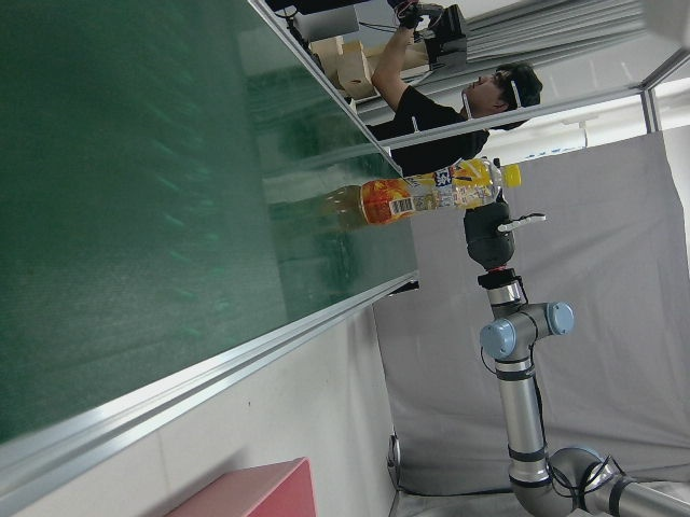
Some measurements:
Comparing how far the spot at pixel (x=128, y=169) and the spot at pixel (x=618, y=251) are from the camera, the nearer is the spot at pixel (x=128, y=169).
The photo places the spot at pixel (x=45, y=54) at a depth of 0.2 m.
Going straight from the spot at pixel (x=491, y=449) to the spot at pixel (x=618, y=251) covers 0.7 m.
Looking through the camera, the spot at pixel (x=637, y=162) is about 1.5 m away.
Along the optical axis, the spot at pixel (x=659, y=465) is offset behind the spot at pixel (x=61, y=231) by 1.3 m.
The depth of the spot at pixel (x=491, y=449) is 1.5 m.
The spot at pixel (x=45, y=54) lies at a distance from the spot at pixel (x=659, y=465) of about 1.7 m.
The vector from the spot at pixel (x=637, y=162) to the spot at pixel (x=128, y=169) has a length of 1.6 m.
